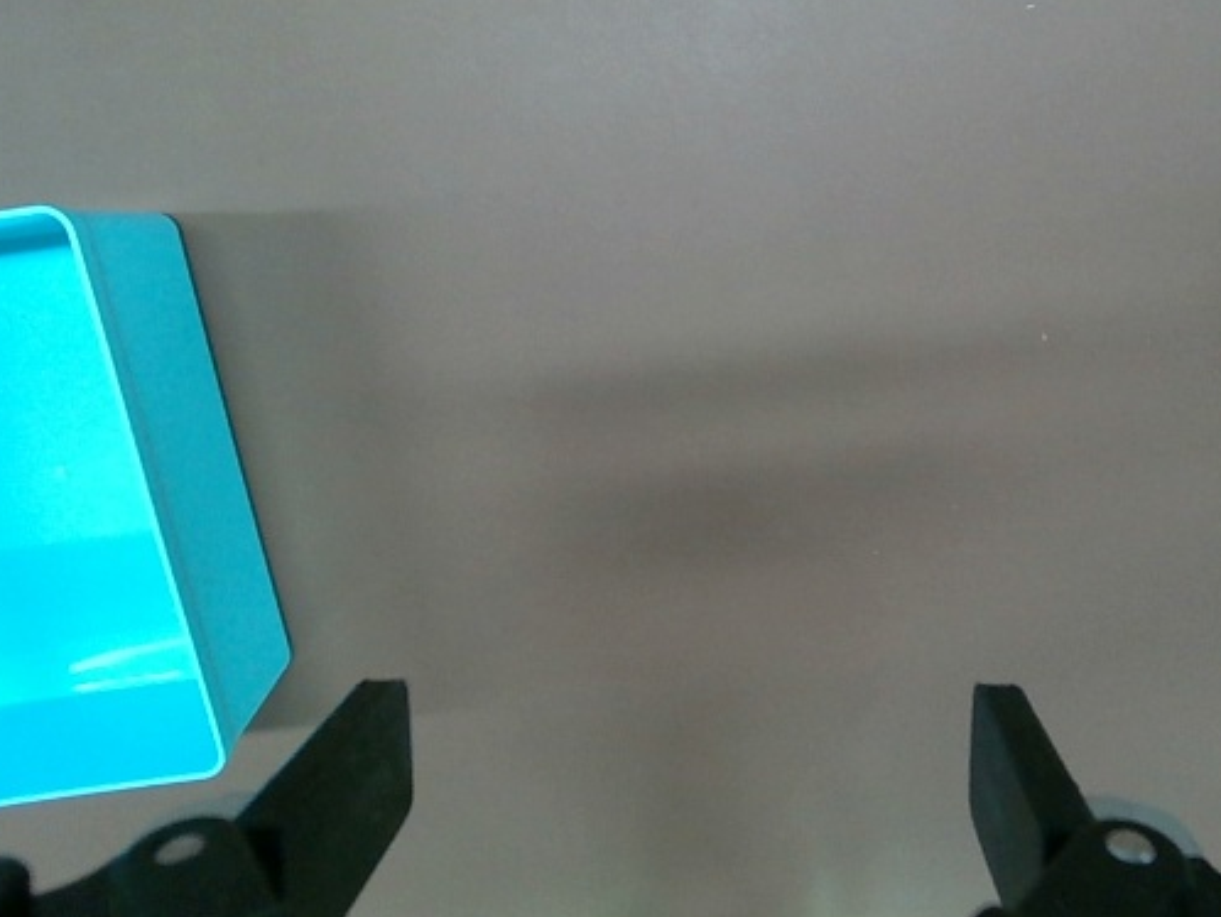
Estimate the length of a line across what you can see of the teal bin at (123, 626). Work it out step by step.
Real size ≈ 33.3 cm
Edges: (126, 214), (126, 788)
Size in the image = 788 − 214 = 574 px
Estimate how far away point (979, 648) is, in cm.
62.7
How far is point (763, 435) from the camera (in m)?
0.59
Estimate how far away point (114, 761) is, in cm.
56.6
